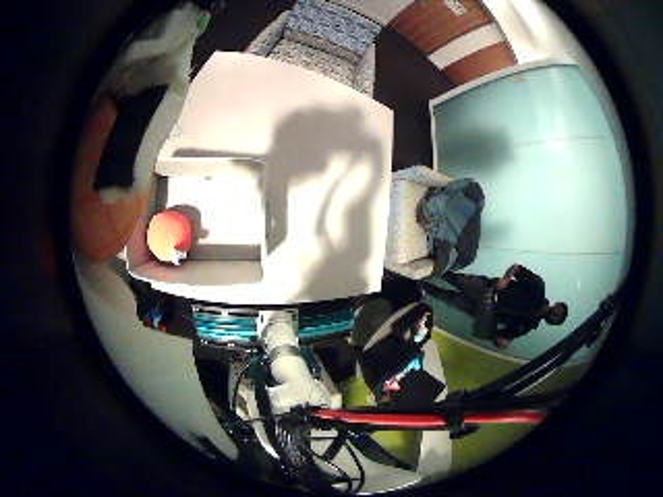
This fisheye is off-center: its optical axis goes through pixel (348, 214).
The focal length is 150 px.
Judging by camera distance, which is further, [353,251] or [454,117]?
[454,117]

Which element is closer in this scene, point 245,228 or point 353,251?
point 245,228

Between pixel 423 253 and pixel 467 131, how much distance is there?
5.970ft

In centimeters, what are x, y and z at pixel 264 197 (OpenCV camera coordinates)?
(-15.5, -2.5, 25.3)

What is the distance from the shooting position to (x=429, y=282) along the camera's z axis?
6.417 ft

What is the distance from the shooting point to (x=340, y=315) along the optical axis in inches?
21.18

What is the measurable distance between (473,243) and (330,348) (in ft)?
5.502

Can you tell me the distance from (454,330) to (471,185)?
1840 millimetres

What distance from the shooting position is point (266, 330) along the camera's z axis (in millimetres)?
388

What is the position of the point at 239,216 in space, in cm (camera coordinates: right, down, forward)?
(-28.7, 1.2, 34.4)

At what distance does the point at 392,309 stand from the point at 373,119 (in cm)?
191.8

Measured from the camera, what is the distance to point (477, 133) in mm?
1524

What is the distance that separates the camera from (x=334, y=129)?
0.490 metres

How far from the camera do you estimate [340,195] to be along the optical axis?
0.501 metres

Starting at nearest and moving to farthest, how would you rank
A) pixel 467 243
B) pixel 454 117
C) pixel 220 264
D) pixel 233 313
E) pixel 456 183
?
pixel 220 264 → pixel 233 313 → pixel 467 243 → pixel 456 183 → pixel 454 117

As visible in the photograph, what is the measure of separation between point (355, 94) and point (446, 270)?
1325 mm

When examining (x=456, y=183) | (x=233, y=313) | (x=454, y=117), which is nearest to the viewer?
(x=233, y=313)

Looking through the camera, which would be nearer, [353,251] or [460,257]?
[353,251]

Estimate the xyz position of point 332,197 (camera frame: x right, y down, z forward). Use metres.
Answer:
(-0.059, -0.044, 0.486)

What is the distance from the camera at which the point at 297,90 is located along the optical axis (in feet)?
1.378

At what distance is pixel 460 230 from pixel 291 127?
1.393 metres

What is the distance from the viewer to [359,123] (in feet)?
1.774

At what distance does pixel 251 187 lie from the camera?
0.361m
